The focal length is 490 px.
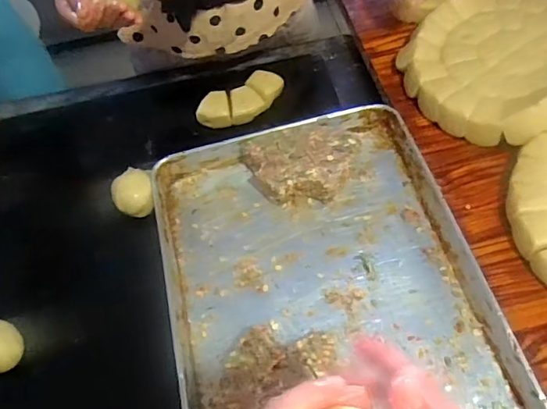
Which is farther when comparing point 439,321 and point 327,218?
point 327,218

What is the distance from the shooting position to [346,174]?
73.4 cm

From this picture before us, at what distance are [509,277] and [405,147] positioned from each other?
0.25 m

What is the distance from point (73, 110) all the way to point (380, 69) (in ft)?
1.82

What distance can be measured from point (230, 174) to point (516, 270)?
1.443 feet

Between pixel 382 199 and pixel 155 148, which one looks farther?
pixel 155 148

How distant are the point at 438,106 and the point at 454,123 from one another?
0.04 meters

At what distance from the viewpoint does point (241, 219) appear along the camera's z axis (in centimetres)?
75.3

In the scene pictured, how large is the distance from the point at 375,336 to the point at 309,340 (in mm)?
102

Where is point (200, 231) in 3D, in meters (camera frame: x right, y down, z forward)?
(-0.112, 0.041, 0.747)

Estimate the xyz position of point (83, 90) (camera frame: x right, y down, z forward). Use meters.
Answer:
(-0.373, -0.223, 0.959)

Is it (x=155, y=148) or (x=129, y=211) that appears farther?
(x=155, y=148)

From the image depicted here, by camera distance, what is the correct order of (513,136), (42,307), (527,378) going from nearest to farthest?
(527,378), (513,136), (42,307)

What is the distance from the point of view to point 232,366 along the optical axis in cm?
59.1

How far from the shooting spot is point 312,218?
746 millimetres

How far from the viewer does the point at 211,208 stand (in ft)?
2.52

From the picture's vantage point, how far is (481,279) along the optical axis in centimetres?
62.5

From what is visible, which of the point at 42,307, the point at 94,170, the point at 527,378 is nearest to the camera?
the point at 527,378

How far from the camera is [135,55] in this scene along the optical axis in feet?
3.21

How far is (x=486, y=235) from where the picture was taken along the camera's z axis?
26.16 inches

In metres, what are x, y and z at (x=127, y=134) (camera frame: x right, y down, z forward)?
(-0.273, -0.131, 0.916)

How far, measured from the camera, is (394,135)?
2.597 ft

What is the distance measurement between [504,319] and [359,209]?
0.833 feet
